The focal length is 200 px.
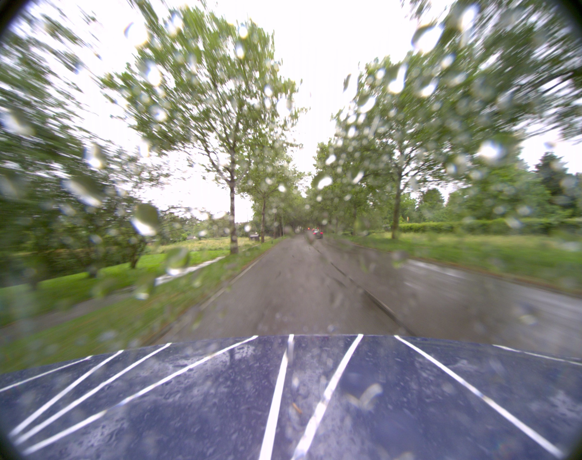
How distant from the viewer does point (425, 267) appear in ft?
27.0

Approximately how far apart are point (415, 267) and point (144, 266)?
22570 millimetres

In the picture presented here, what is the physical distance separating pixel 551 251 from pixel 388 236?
90.0 ft

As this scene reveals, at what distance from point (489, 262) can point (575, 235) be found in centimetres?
2091

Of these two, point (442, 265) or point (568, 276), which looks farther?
point (442, 265)

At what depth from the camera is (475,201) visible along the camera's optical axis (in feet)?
95.5

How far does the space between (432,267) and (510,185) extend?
28877mm

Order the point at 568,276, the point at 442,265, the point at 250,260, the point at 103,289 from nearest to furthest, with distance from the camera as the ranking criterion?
the point at 568,276 < the point at 442,265 < the point at 250,260 < the point at 103,289

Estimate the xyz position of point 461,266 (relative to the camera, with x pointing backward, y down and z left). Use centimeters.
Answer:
(-744, 124, -615)

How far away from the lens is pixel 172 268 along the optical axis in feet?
60.7

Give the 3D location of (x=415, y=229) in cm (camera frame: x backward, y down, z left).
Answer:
(-3933, -50, -2379)

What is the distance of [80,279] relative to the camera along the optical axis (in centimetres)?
1453

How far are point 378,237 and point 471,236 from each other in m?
20.0

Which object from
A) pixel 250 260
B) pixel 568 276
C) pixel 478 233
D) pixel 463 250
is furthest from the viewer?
pixel 478 233

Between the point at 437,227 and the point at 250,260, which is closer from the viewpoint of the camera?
the point at 250,260

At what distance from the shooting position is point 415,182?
21.6 m

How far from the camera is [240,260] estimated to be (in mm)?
11290

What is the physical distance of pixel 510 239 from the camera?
19.3 meters

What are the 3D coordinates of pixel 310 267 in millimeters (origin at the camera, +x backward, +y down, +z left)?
(-9351, 1611, -860)

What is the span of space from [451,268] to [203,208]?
704 inches

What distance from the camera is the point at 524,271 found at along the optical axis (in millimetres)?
6232

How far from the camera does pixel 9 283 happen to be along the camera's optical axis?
45.9 ft

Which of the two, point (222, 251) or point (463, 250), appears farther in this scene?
point (222, 251)
